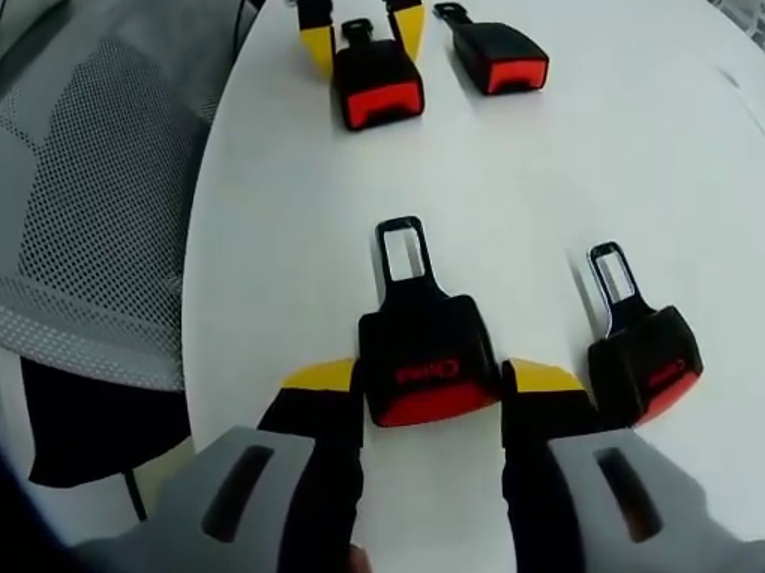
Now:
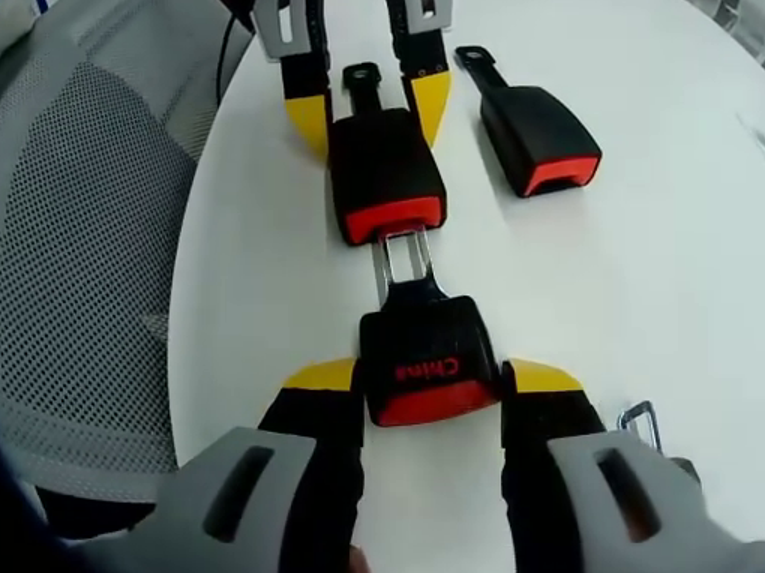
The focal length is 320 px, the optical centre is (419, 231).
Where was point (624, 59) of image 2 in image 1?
[588, 11]
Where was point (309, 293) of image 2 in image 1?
[315, 165]
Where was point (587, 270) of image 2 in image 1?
[544, 146]
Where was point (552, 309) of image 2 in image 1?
[514, 170]
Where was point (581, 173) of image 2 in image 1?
[533, 76]
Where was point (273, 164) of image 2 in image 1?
[286, 88]
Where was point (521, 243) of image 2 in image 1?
[486, 126]
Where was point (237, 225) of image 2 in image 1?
[257, 130]
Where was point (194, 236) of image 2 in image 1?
[218, 144]
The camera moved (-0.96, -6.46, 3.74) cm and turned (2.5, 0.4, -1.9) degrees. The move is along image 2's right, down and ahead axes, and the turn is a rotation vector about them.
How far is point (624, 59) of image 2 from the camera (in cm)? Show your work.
In image 1: (588, 11)
Lens distortion: too large to triangulate
Depth: about 26.3 cm
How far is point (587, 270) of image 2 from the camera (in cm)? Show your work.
In image 1: (544, 146)
Lens distortion: too large to triangulate
Depth: about 15.4 cm
